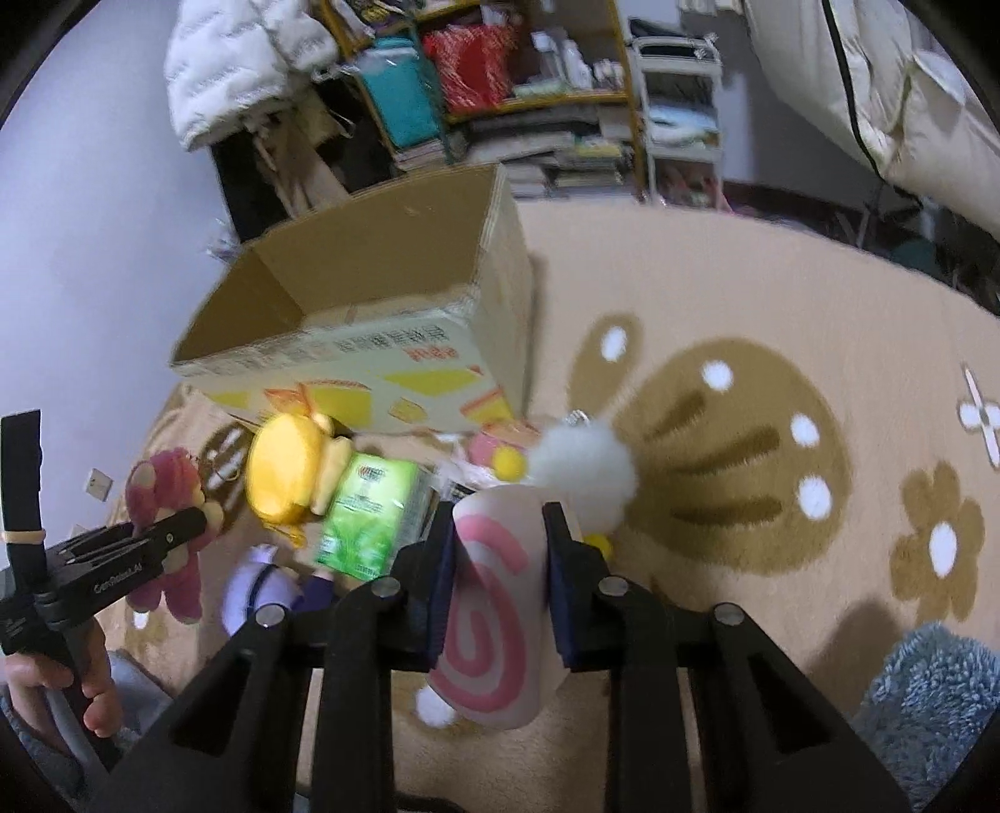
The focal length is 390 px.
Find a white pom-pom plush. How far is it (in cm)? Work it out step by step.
Pixel: (585, 469)
Endpoints: (544, 430), (624, 514)
Apparent span = √((624 − 544)² + (514 − 430)²) = 116 px
Physical span ≈ 5.5 cm
Distance = focal length × physical span ÷ apparent span = 390 × 5.5 ÷ 116 = 18.5 cm
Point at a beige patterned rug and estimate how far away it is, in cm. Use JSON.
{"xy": [750, 313], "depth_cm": 24.3}
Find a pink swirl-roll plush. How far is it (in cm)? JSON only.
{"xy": [488, 620], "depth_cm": 9.8}
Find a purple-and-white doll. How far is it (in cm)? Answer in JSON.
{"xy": [263, 588], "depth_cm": 18.3}
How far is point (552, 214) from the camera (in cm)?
38.0
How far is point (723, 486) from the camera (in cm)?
19.0
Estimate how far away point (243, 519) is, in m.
0.27
